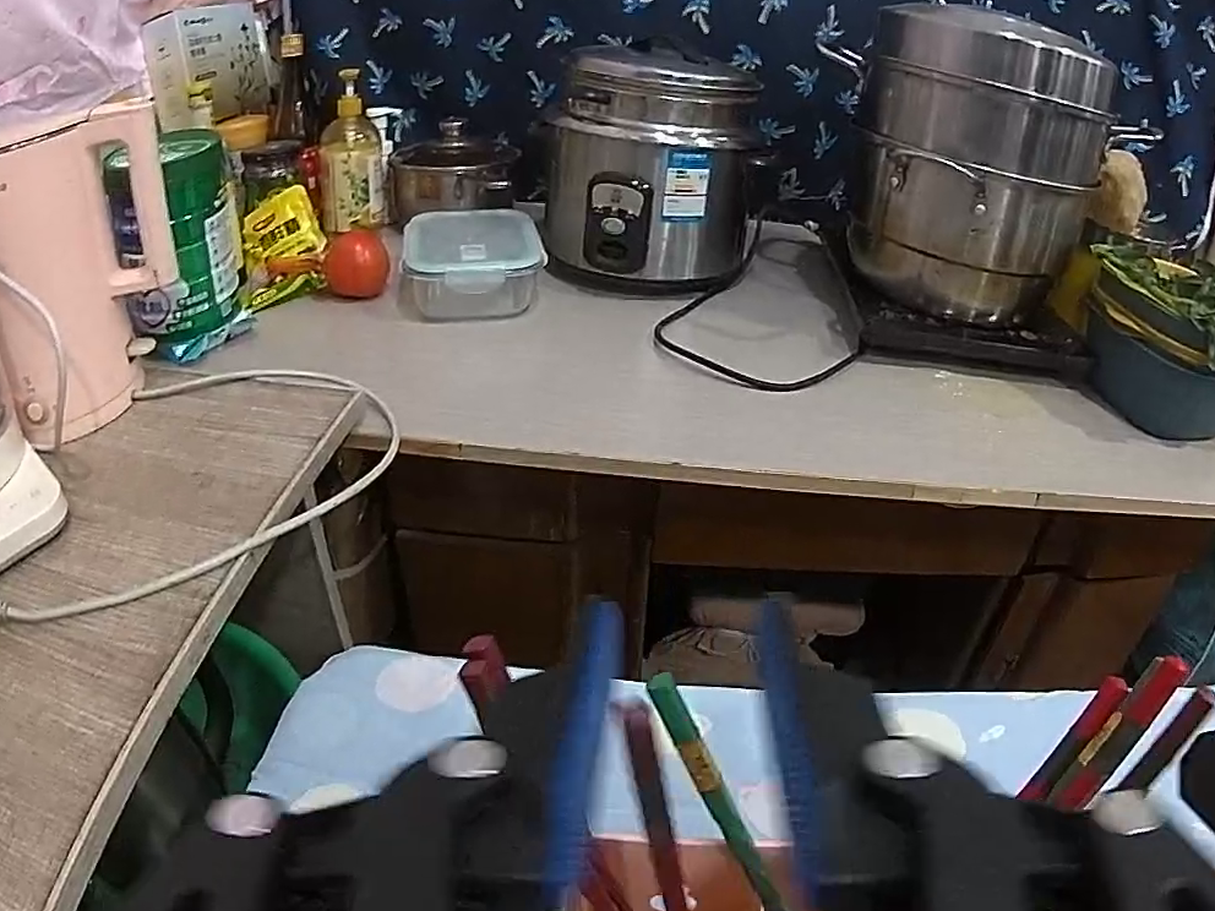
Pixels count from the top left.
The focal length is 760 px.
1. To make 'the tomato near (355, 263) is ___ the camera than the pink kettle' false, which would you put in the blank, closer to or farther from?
closer to
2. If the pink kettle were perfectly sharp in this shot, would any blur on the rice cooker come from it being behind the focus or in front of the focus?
behind the focus
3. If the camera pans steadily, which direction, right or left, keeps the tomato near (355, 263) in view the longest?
left
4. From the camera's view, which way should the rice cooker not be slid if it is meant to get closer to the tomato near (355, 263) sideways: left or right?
right
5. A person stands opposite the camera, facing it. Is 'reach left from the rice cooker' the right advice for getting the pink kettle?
no
